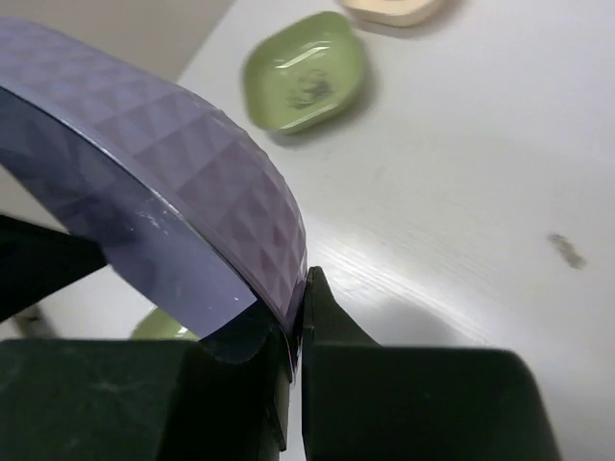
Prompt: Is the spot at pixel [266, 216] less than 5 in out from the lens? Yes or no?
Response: yes

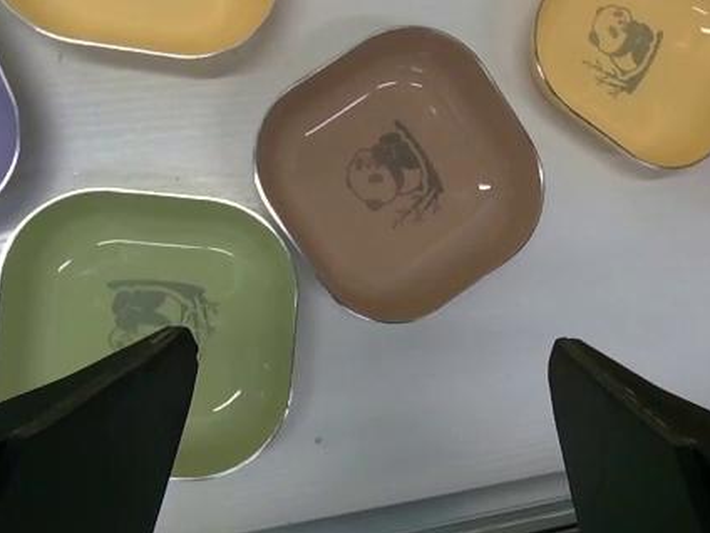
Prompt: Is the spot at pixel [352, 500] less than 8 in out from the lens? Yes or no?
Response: no

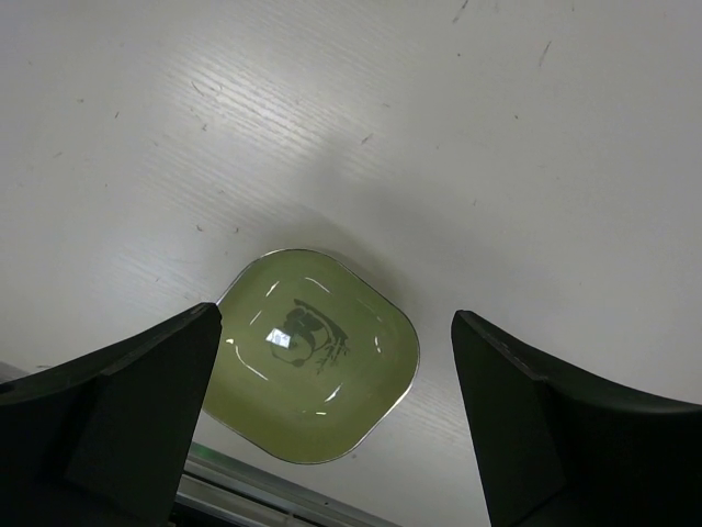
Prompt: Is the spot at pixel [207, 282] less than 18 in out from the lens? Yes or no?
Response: yes

